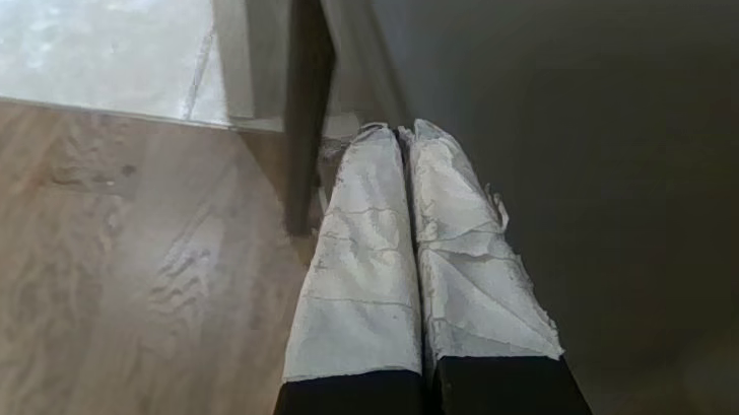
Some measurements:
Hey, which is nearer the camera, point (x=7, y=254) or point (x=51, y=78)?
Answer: Point (x=7, y=254) is in front.
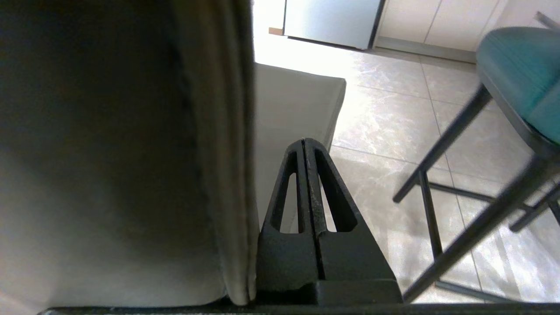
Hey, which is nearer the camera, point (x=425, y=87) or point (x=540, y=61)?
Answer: Point (x=540, y=61) is in front.
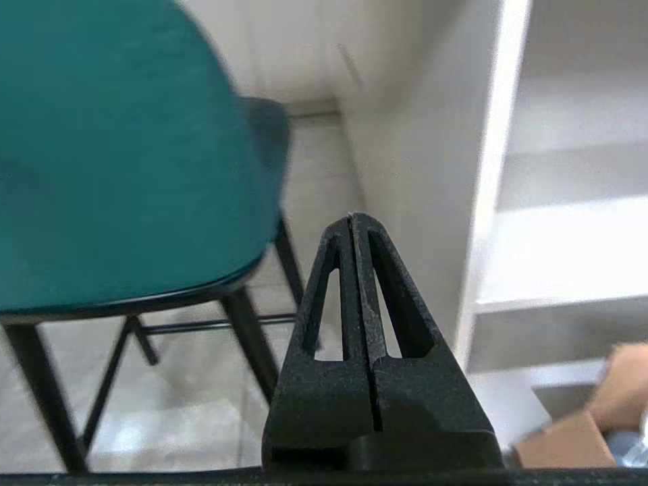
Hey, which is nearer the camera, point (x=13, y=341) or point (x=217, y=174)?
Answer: Point (x=217, y=174) is in front.
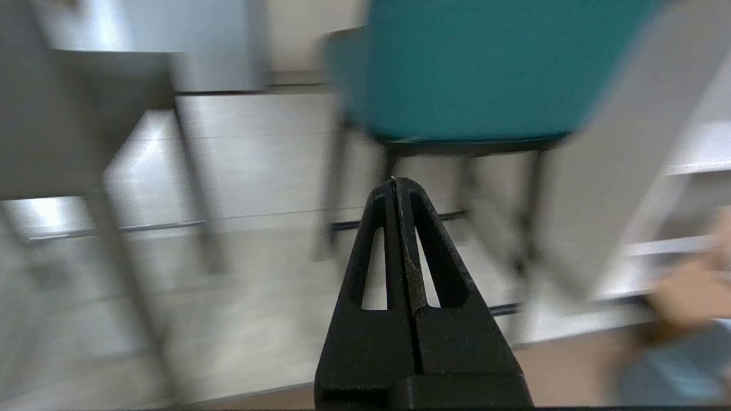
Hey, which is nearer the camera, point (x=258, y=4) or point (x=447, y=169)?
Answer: Point (x=447, y=169) is in front.
